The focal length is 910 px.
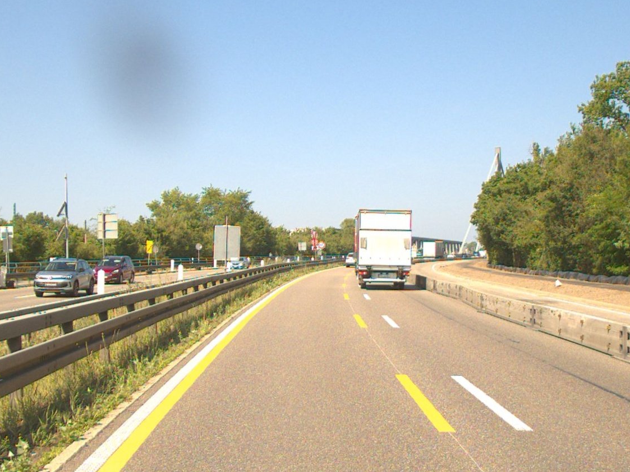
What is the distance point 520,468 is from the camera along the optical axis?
6584 millimetres

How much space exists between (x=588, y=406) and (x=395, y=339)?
284 inches

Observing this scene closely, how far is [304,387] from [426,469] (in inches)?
159

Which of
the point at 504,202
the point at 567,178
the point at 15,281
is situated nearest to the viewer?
the point at 15,281

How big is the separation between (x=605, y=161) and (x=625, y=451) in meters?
48.5

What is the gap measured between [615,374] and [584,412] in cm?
320

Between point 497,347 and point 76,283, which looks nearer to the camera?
point 497,347

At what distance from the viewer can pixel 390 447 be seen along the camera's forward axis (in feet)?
23.8

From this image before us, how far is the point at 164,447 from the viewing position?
7203mm

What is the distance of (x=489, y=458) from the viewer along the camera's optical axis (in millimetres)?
6868

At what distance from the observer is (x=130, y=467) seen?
6.50 meters

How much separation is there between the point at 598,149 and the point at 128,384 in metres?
49.3

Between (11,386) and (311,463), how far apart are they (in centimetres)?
254

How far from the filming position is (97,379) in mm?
10541

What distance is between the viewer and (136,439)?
7.46 m

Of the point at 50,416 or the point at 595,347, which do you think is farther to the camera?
the point at 595,347

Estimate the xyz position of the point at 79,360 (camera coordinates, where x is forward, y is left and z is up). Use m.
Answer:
(9.61, 2.51, -1.26)

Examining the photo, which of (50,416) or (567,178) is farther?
(567,178)

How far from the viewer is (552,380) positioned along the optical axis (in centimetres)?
1123

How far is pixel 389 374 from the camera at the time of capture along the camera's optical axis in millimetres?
11556

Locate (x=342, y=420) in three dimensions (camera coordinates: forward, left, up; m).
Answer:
(8.32, -0.25, -1.62)

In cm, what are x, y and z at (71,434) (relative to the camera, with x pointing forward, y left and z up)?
(734, 199, -154)

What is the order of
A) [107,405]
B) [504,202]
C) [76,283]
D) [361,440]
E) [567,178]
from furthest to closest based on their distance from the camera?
[504,202] → [567,178] → [76,283] → [107,405] → [361,440]
